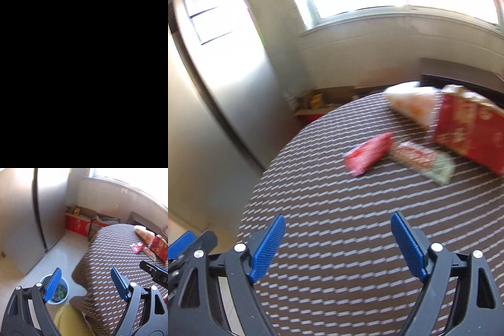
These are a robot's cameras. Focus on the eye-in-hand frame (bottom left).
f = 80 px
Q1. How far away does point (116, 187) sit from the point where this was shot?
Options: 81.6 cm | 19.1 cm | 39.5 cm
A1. 81.6 cm

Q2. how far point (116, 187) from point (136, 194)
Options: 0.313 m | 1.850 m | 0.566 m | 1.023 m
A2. 0.313 m

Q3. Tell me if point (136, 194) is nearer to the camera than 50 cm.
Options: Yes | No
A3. No

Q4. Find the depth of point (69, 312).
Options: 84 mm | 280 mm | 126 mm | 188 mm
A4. 280 mm

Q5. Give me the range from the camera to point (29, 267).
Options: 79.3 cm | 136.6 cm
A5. 79.3 cm

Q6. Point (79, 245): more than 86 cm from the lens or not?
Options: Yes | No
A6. Yes

